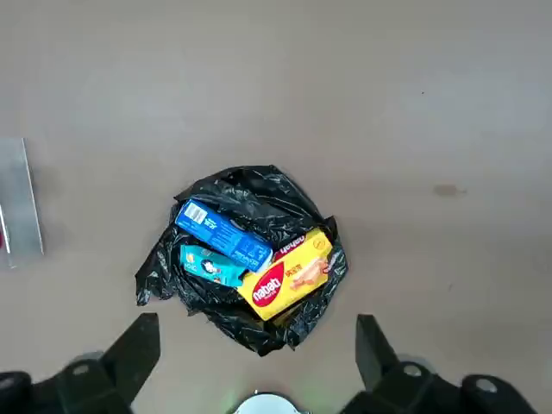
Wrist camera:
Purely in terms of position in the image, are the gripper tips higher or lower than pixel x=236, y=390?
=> higher
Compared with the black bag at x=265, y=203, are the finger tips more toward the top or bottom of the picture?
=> bottom
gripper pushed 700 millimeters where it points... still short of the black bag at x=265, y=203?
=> no
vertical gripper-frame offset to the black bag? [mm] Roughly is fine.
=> up 12
